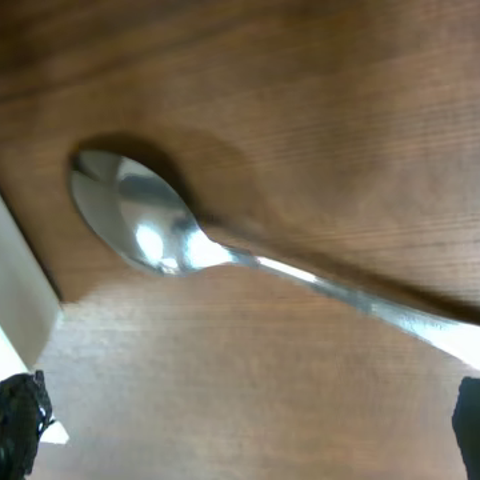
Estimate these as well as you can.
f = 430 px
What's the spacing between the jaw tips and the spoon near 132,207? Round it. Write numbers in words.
Three inches.
